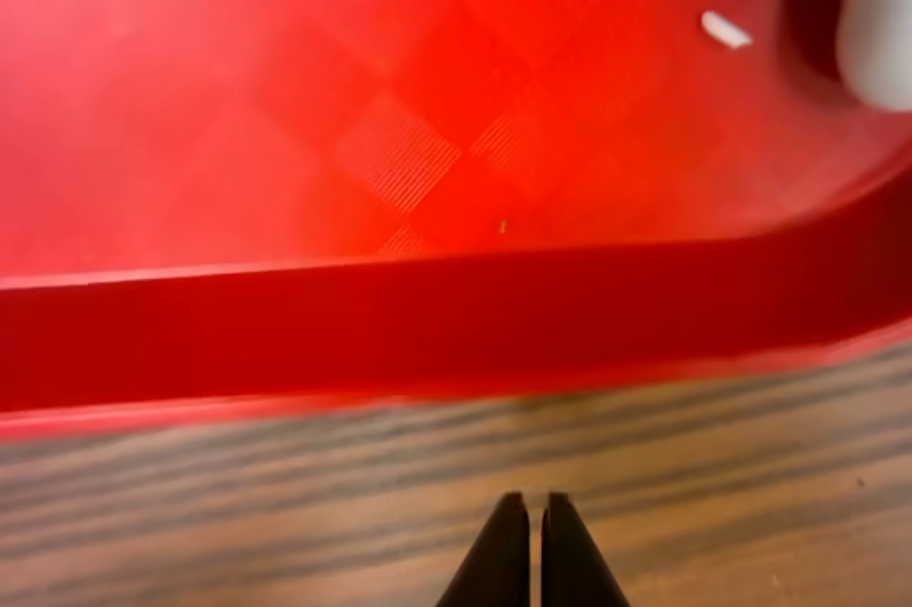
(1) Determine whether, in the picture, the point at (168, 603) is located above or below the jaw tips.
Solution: The point at (168, 603) appears below the jaw tips in the picture.
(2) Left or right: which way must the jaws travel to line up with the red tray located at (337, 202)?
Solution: My answer: left.
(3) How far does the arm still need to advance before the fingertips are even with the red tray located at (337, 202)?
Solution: It's 0.6 cm.
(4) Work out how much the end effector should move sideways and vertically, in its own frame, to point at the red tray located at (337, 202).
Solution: It's 2.7 cm left and 5.2 cm up in the gripper's frame.
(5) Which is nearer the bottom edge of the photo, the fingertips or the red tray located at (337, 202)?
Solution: The fingertips are closer to the bottom edge than the red tray located at (337, 202).
